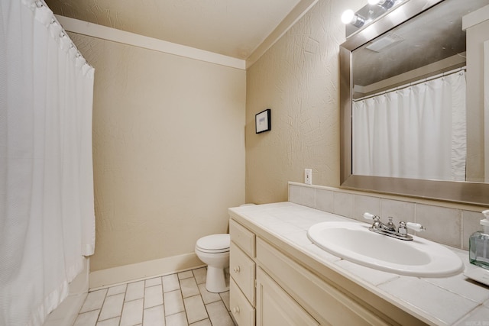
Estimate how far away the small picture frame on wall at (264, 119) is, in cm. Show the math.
Opposite edges: (263, 110), (263, 132)
Actual span ≈ 23.0 cm
Apparent span = 132 - 110 = 22 px
Focal length ≈ 190 px
Depth = focal length × actual span / apparent span = 190 × 23.0 / 22 = 198.6 cm
